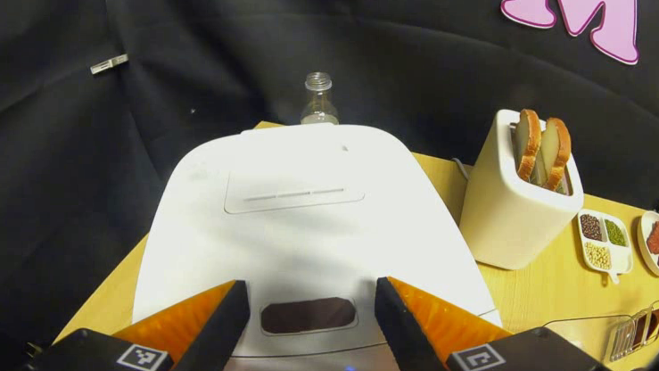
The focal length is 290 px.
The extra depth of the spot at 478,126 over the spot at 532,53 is 14 cm.
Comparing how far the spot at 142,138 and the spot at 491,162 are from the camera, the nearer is the spot at 491,162.
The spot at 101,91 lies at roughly 52 cm from the camera.
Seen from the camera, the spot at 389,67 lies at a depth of 48 cm.
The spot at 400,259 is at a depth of 18 cm.
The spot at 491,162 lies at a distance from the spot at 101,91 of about 85 cm.
